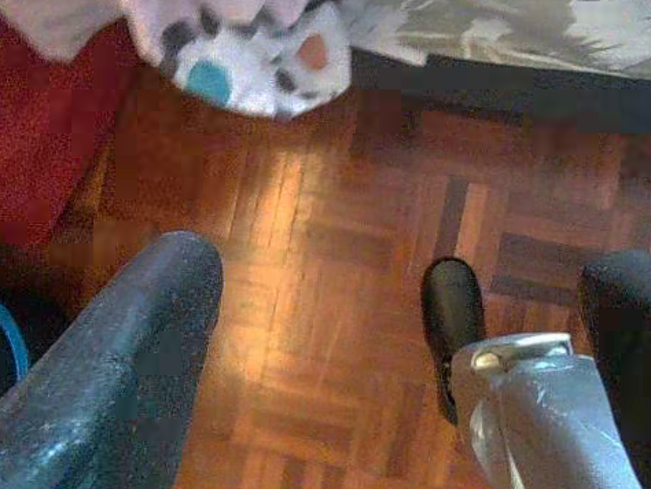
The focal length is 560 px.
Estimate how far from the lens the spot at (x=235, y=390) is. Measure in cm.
72.3
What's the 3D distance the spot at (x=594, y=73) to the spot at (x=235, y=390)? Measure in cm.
55.5
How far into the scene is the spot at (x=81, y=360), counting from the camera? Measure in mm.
63
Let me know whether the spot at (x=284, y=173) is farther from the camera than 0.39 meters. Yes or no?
Yes
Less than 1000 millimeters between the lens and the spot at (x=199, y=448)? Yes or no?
Yes
